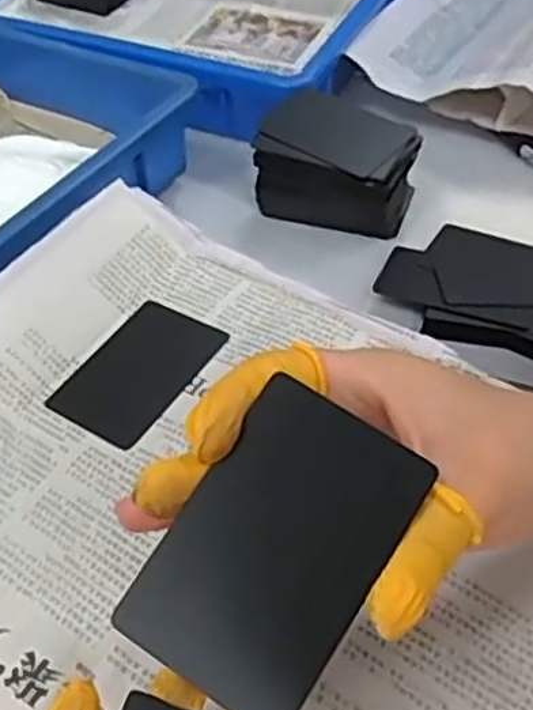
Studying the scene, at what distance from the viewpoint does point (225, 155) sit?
59.2cm

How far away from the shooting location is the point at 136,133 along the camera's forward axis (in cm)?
48.4

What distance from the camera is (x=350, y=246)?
20.64 inches

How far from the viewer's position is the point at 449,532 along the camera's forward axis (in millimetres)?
230

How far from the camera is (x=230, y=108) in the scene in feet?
1.900

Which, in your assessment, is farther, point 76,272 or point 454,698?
point 76,272

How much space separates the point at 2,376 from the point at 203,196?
218 mm

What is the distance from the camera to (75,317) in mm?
415

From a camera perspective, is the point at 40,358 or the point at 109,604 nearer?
the point at 109,604

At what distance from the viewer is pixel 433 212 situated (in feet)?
1.785

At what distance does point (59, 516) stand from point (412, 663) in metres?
0.153

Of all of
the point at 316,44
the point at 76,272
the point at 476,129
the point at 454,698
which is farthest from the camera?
the point at 316,44

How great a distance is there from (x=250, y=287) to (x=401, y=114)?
222 millimetres

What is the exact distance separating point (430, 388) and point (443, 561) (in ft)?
0.190

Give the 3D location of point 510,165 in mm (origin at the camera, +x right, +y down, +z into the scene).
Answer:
(159, -125, 567)

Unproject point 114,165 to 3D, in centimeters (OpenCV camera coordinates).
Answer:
(-9.1, -11.3, 47.9)

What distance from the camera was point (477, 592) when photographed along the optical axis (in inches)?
12.82

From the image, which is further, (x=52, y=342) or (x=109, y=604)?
(x=52, y=342)

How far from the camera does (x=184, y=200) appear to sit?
0.546 meters

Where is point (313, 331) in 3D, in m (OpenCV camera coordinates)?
(0.022, -0.012, 0.415)

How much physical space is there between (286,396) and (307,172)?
0.288 meters

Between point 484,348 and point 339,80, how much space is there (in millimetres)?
230

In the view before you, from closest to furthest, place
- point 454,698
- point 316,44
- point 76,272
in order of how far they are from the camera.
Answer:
point 454,698 < point 76,272 < point 316,44
